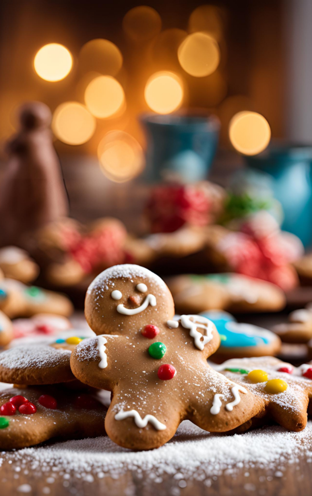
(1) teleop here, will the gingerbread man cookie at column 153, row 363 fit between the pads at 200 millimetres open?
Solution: Yes
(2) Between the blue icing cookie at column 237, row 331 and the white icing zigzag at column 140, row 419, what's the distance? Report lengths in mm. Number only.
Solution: 147
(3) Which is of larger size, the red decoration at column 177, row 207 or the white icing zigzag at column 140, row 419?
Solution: red decoration
